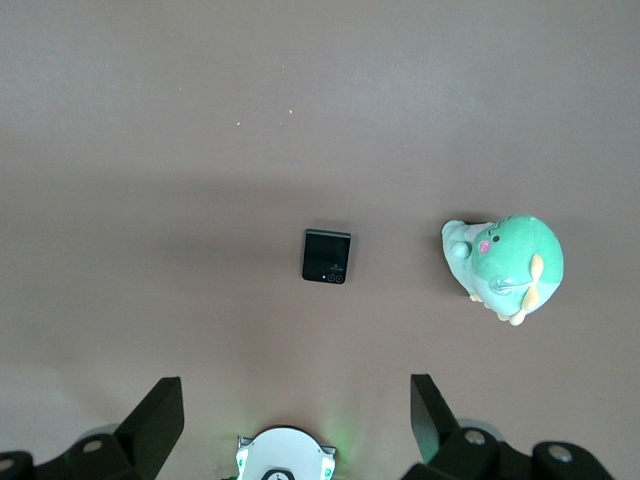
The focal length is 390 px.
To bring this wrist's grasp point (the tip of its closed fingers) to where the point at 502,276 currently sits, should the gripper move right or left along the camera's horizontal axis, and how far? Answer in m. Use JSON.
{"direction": "right", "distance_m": 0.218}

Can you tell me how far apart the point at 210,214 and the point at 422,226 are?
1.109 feet

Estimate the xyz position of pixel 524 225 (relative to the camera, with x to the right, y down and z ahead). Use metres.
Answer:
(0.232, -0.018, 0.441)

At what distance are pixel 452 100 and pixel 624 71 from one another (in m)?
0.232

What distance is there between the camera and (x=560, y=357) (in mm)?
655

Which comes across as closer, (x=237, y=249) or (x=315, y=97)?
(x=315, y=97)

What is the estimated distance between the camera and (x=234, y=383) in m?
0.711

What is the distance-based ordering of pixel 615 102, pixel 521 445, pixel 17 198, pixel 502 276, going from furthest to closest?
1. pixel 521 445
2. pixel 17 198
3. pixel 615 102
4. pixel 502 276

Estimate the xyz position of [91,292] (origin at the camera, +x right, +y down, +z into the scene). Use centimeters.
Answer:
(-40.7, 9.0, 67.7)

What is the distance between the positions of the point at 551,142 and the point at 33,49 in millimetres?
773

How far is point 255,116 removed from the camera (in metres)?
0.575

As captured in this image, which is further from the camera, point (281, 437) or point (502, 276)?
point (281, 437)

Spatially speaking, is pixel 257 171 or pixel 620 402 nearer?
pixel 257 171

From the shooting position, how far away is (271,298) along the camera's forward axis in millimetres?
658

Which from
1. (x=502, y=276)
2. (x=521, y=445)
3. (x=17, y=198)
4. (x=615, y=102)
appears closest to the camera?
(x=502, y=276)

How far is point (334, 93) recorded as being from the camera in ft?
1.834

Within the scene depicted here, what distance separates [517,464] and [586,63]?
0.610m

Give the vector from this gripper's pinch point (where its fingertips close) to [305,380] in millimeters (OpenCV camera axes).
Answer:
(-20, 192, 536)

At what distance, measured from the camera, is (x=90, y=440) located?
10.5 centimetres

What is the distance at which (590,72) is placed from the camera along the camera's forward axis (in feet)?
1.738

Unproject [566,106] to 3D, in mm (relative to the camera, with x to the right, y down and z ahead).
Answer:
(346, -192, 544)

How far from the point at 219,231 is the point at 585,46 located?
23.28 inches

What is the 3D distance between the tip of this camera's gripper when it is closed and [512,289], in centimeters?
36.0

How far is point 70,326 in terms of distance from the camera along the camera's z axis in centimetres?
69.9

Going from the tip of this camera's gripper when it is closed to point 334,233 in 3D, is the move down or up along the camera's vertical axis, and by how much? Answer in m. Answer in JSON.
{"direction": "up", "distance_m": 0.072}

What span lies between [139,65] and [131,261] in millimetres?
312

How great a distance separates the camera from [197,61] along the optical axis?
0.558 meters
